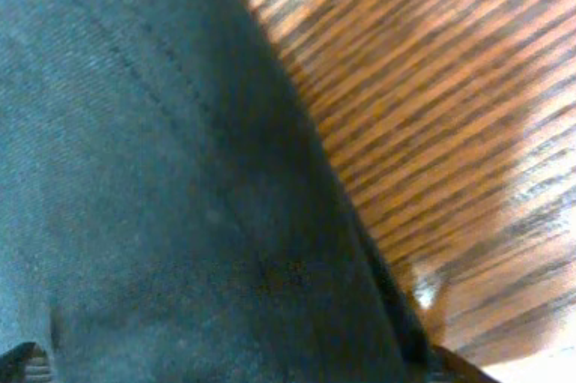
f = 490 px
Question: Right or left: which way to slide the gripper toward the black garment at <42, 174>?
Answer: left

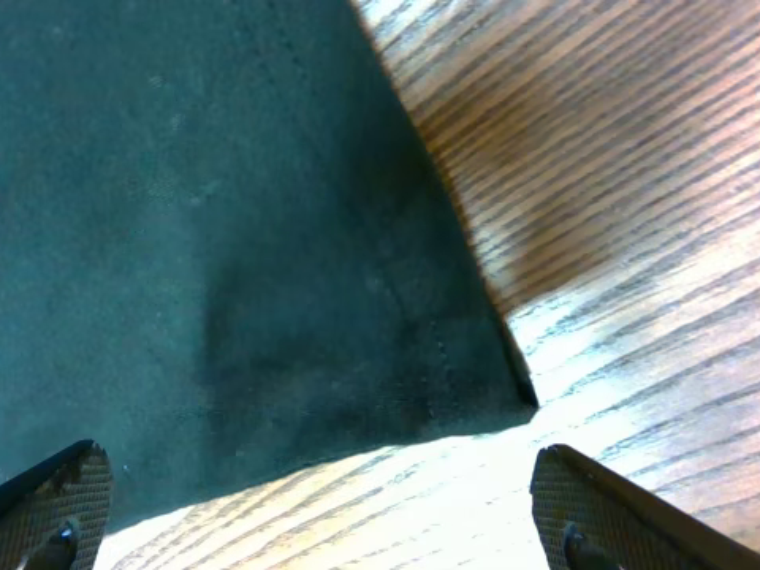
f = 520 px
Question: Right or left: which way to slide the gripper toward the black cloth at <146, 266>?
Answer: left

